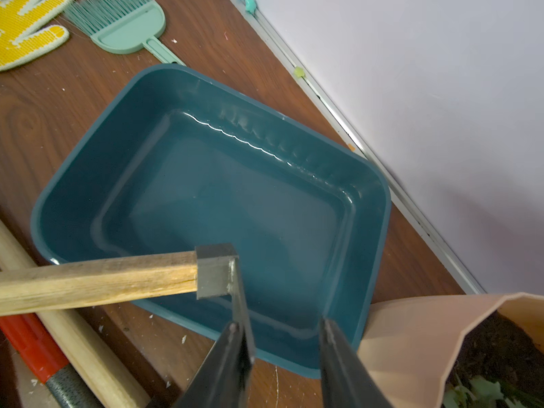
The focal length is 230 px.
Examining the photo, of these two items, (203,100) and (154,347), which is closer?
(154,347)

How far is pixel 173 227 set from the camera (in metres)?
0.308

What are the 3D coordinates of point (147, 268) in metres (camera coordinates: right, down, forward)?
(-0.077, 0.037, 0.140)

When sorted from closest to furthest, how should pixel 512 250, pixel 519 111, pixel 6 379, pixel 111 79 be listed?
pixel 519 111 < pixel 6 379 < pixel 512 250 < pixel 111 79

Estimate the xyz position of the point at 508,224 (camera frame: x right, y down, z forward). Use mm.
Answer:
(298, 24, 285)

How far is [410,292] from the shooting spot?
0.350 m

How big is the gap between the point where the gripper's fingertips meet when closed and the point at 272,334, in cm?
21.5

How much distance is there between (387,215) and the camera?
0.284m

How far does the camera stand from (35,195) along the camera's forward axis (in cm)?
29.0

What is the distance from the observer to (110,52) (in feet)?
1.230

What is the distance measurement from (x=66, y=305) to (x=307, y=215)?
27.6 centimetres

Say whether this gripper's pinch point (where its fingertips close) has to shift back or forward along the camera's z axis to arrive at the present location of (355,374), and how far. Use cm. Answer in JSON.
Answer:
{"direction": "back", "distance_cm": 2.9}

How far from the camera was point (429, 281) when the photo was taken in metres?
0.364

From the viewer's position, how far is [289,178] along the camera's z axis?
35.5 centimetres

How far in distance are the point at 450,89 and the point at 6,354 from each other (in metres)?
0.558

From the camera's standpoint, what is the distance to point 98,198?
282 millimetres

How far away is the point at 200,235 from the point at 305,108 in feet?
0.906

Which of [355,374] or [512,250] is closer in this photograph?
[355,374]

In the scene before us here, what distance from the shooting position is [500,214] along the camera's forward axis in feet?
0.942

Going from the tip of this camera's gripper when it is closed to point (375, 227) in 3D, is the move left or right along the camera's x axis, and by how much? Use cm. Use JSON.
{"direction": "right", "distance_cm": 12.5}

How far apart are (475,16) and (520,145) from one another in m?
0.128

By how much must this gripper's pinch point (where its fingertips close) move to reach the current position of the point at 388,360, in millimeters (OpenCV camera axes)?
(92, 71, 95)

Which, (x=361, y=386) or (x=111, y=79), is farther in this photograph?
(x=111, y=79)

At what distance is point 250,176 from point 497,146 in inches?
11.73

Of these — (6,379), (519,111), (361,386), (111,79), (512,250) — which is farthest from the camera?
(111,79)

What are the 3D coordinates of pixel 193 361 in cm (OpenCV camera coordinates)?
(-9.3, 17.6, 27.1)

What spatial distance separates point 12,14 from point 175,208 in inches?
15.08
